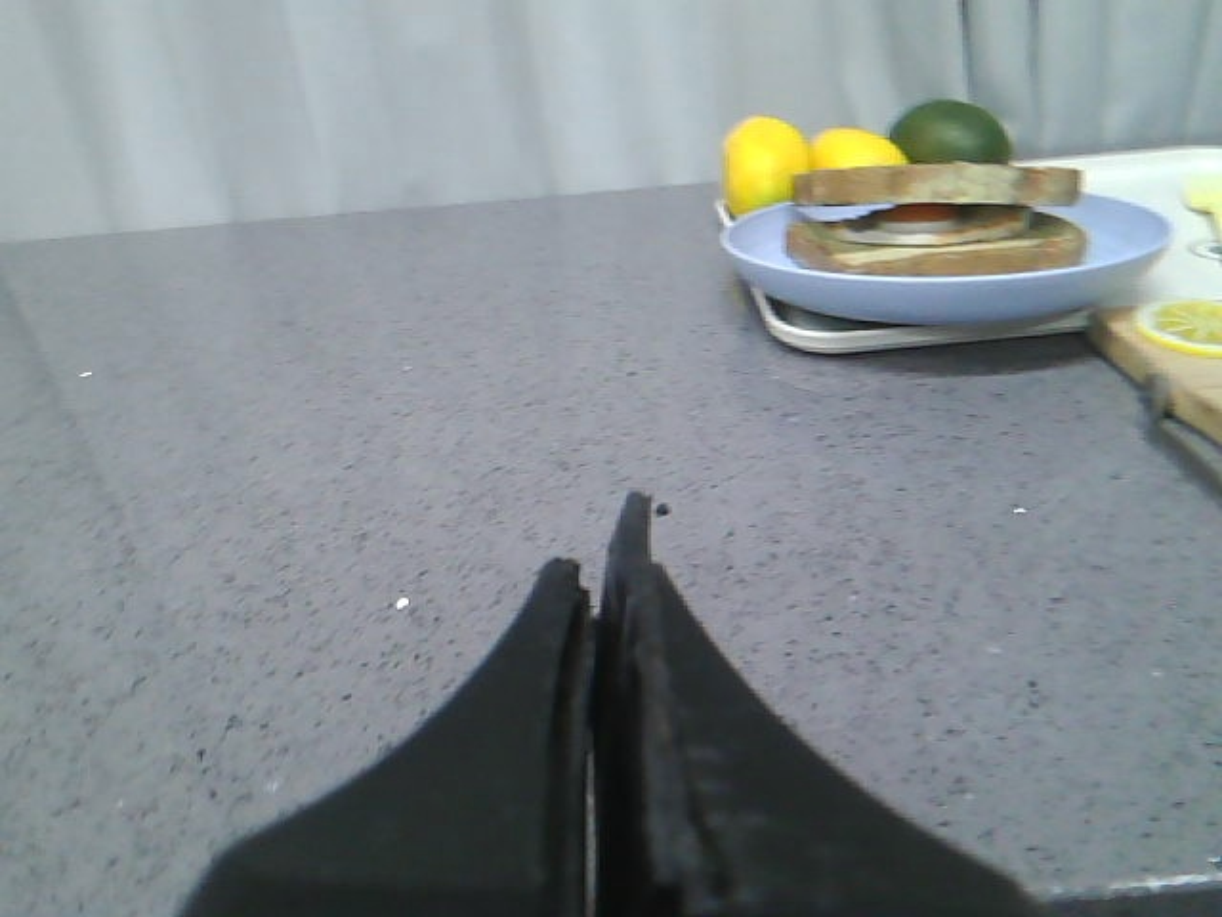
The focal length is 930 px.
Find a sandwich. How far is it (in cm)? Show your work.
Position in the image: (944, 218)
Edge pixels: (800, 218), (1062, 218)
Apparent span = 1062 - 800 = 262 px
Physical span ≈ 14.3 cm
Distance from the camera = focal length * physical span / apparent span = 930 * 14.3 / 262 = 50.8 cm
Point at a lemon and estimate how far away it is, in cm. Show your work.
Position in the image: (766, 148)
Edge pixels: (724, 165), (806, 165)
Apparent span = 806 - 724 = 82 px
Physical span ≈ 5.5 cm
Distance from the camera = focal length * physical span / apparent span = 930 * 5.5 / 82 = 62.4 cm
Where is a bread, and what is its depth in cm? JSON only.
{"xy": [930, 182], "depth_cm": 46.7}
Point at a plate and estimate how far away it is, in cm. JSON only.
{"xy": [1127, 234], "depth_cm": 50.2}
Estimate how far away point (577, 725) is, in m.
0.094
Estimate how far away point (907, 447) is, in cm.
39.1
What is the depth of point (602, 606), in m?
0.129
